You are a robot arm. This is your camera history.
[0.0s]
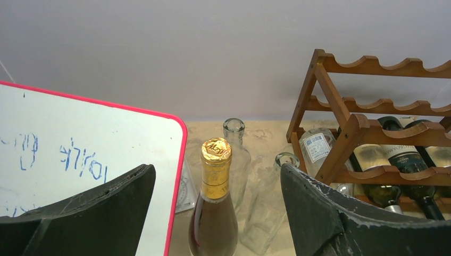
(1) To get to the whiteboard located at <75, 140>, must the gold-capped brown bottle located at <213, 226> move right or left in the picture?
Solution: Left
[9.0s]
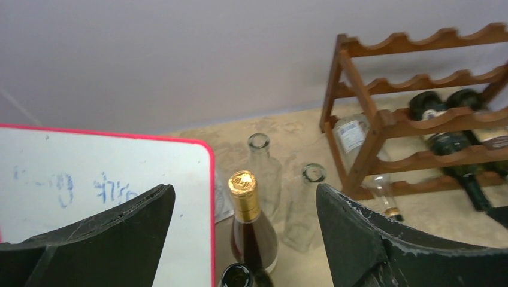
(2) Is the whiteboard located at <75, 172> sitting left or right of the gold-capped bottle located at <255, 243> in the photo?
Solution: Left
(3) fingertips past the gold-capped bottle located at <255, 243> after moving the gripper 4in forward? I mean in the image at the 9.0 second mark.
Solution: Yes
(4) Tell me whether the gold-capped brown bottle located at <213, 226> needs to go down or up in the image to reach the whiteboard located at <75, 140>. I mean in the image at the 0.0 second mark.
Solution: Up
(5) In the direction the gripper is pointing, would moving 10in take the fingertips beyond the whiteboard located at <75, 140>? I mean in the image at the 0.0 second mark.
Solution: Yes
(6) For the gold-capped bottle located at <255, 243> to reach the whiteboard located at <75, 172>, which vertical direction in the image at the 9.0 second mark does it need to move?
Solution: Up
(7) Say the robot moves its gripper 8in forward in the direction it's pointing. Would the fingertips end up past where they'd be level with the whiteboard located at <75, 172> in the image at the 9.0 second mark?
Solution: Yes
